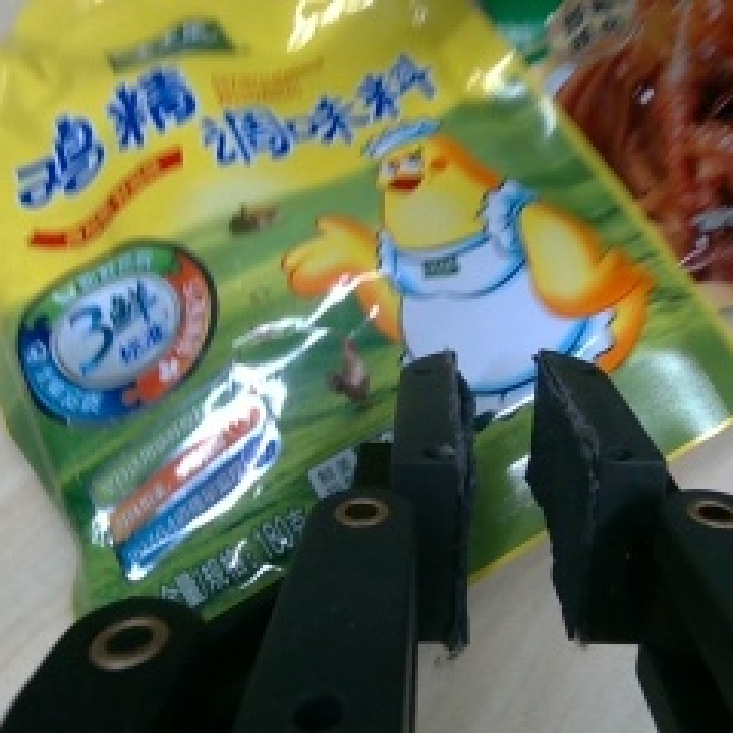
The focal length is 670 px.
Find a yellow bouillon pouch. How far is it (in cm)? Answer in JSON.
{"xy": [258, 200], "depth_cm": 14.4}
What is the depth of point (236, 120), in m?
0.158
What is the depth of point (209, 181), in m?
0.146
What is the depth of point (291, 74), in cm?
17.6
